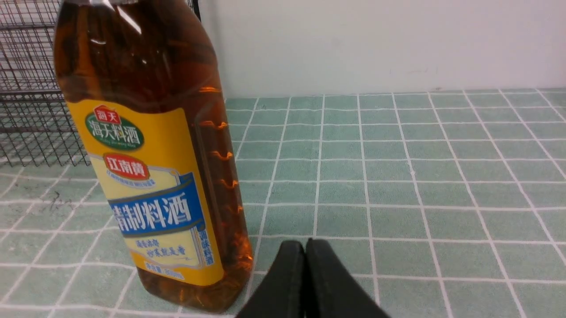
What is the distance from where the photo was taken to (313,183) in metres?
0.41

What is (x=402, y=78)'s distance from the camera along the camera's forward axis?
57.3 cm

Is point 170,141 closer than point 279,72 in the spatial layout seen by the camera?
Yes

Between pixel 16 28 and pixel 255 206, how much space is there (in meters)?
0.46

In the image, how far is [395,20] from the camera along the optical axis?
526mm

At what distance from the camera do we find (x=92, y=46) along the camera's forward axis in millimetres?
179

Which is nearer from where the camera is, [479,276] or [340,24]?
[479,276]

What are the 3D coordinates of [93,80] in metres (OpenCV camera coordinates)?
(-0.092, -0.040, 0.187)

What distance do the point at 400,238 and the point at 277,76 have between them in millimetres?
338

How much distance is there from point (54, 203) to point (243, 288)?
0.25 meters

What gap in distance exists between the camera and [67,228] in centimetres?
38.2

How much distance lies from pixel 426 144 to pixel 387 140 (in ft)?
0.15

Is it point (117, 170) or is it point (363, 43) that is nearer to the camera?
point (117, 170)

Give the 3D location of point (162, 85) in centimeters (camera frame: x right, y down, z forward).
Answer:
(-6.0, -3.7, 18.6)

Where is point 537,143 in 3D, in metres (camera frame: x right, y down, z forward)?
(0.266, -0.025, 0.436)

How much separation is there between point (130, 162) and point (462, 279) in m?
0.24

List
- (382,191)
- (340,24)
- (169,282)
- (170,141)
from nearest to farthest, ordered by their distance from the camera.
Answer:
(170,141) → (169,282) → (382,191) → (340,24)

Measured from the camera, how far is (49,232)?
1.243 ft

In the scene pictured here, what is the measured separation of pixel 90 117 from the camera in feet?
0.65

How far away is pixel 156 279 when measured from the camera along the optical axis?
0.888ft

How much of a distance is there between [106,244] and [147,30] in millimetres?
244

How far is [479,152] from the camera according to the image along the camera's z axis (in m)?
0.43

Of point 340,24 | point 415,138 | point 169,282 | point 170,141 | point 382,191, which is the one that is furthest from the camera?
point 340,24
